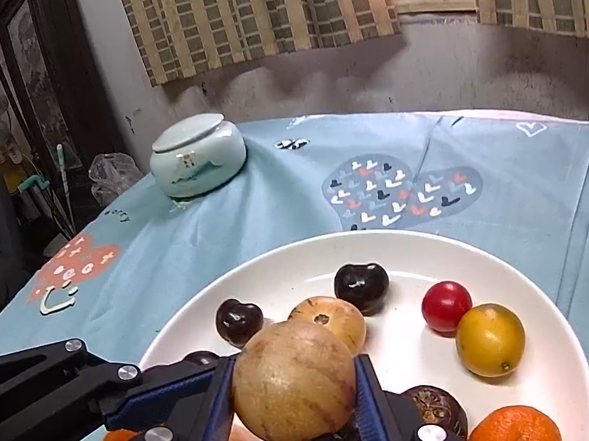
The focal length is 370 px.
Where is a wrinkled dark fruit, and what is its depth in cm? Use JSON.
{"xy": [362, 286], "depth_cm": 22.8}
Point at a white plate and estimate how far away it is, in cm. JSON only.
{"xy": [552, 380], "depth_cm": 15.2}
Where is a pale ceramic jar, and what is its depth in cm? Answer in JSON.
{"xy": [197, 154], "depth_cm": 44.0}
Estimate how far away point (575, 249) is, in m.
0.22
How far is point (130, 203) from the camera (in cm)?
51.8
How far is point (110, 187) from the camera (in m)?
1.07
